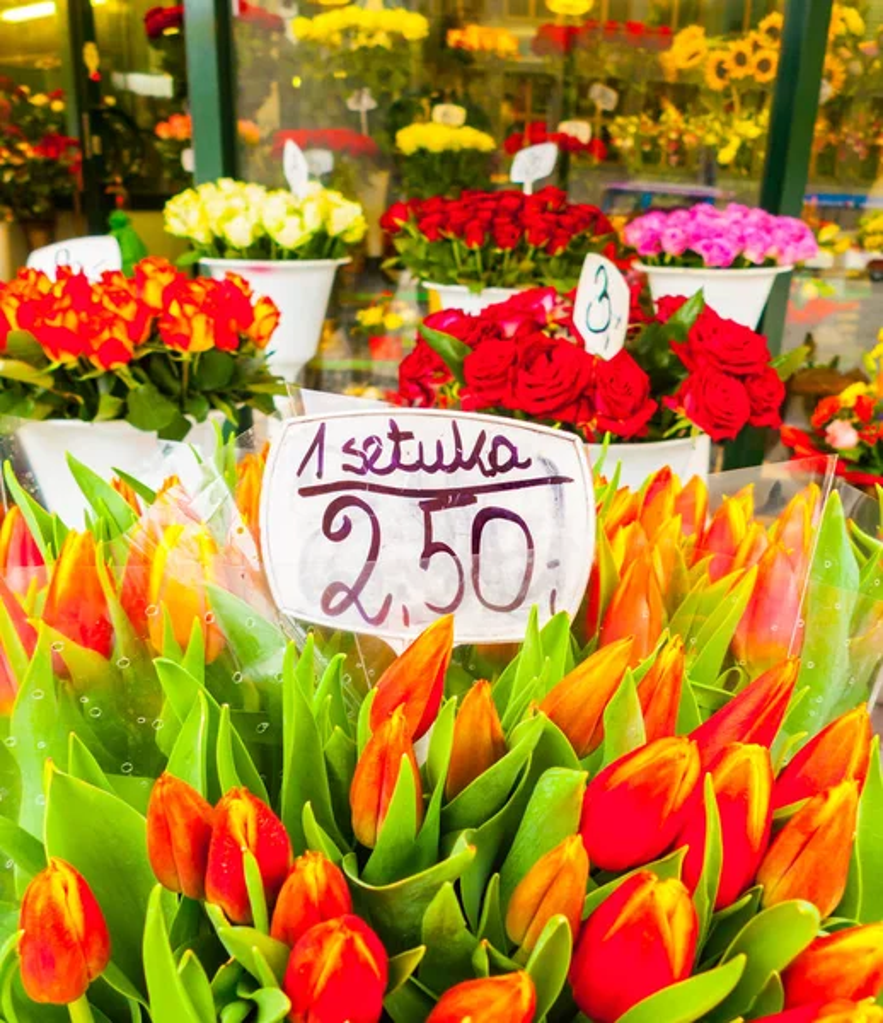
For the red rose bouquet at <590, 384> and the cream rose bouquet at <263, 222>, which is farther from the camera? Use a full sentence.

In this photo, of the red rose bouquet at <590, 384> and the cream rose bouquet at <263, 222>, the more distant one is the cream rose bouquet.

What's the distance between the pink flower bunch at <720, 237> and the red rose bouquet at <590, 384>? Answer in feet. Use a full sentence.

Measured point to point, the pink flower bunch at <720, 237> and the red rose bouquet at <590, 384> are 2.5 feet apart.

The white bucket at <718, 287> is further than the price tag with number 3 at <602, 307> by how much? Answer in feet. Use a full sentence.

Relative to the price tag with number 3 at <602, 307>, the white bucket at <718, 287> is further back by 2.5 feet.

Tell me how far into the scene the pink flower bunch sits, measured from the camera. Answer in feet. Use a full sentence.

The image puts the pink flower bunch at a depth of 7.9 feet.

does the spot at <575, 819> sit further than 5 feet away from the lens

nope

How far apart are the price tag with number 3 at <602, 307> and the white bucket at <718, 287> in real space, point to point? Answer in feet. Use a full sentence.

The straight-line distance between the price tag with number 3 at <602, 307> and the white bucket at <718, 287> is 2.6 feet.

